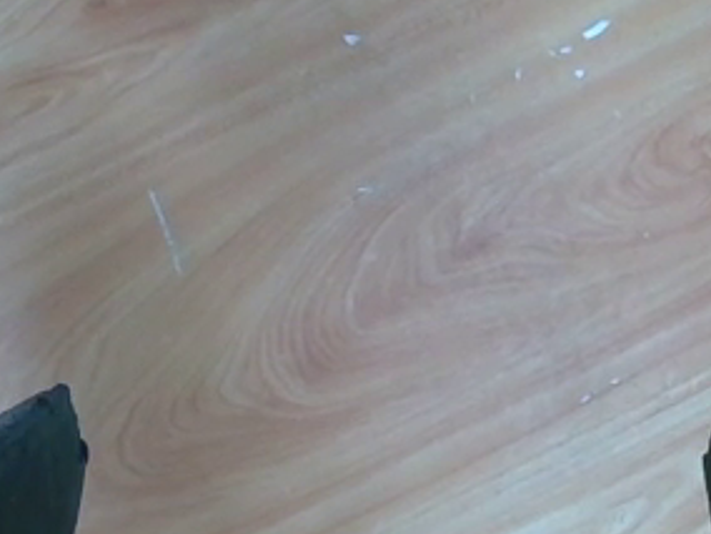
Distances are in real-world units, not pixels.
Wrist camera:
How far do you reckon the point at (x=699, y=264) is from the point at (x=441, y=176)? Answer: 8.2 centimeters
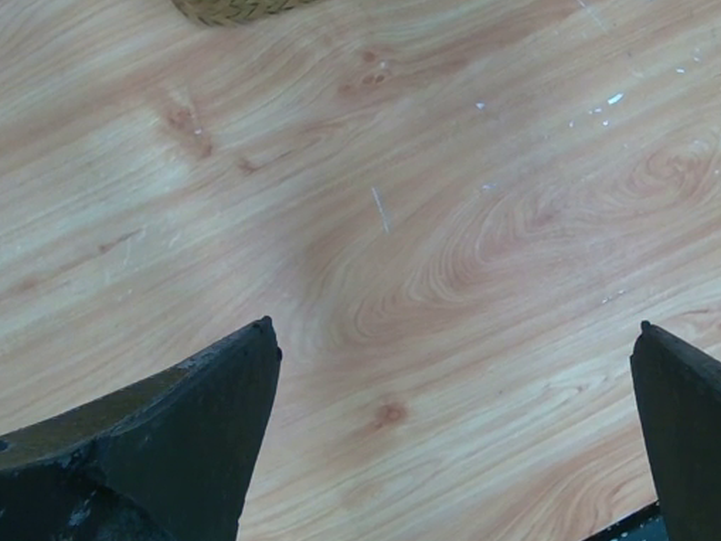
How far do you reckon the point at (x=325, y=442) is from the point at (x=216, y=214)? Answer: 12.5 centimeters
